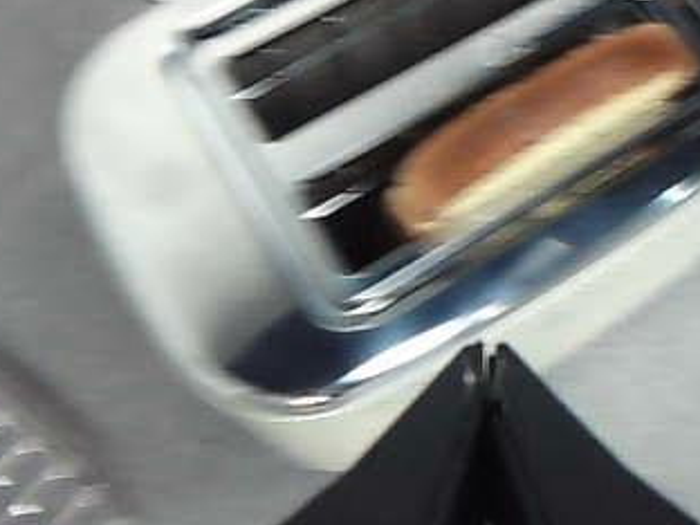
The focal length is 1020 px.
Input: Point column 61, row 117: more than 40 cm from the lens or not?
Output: Yes
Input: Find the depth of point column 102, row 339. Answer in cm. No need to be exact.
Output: 51 cm
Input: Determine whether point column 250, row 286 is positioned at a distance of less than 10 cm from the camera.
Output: No
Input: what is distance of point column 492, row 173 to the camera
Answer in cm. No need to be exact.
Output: 29 cm
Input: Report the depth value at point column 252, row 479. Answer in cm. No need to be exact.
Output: 48 cm
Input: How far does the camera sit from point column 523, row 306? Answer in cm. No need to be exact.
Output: 31 cm
